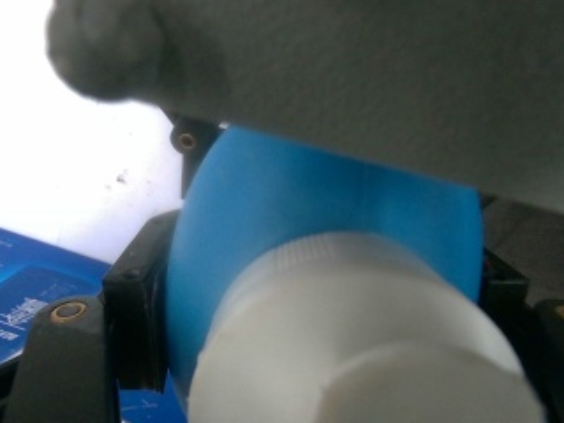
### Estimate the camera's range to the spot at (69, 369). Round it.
roughly 6cm

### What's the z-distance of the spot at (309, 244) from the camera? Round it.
roughly 7cm

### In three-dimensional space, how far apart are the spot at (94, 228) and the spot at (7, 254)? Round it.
roughly 7cm

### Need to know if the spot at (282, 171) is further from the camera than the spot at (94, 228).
no

